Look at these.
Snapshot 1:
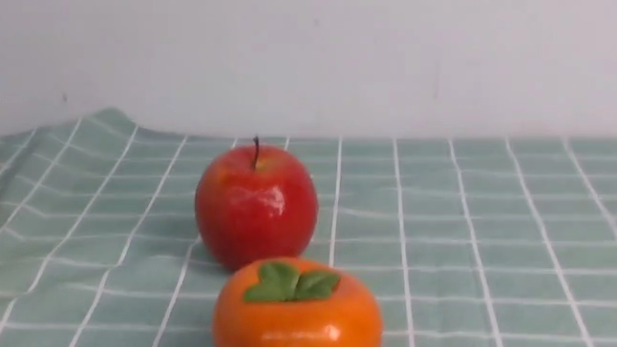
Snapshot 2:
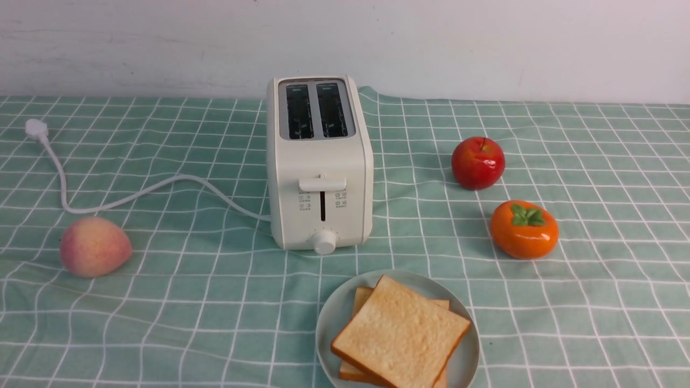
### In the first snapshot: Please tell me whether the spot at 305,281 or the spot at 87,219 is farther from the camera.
The spot at 87,219

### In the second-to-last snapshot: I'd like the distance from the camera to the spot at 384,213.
656 mm

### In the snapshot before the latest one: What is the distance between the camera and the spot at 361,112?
803 mm

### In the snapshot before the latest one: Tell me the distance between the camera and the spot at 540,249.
595 mm

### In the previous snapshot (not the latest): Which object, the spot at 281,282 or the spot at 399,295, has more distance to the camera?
The spot at 399,295

